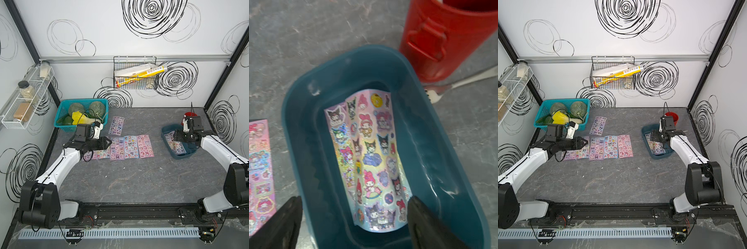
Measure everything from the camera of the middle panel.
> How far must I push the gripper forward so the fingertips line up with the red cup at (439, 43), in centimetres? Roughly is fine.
~9cm
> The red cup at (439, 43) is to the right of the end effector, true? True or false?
true
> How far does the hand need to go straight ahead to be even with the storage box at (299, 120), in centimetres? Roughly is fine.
~11cm
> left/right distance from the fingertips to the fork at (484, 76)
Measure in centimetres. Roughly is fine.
right: 19cm
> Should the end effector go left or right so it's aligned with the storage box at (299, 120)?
left
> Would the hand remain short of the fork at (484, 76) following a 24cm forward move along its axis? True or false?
false
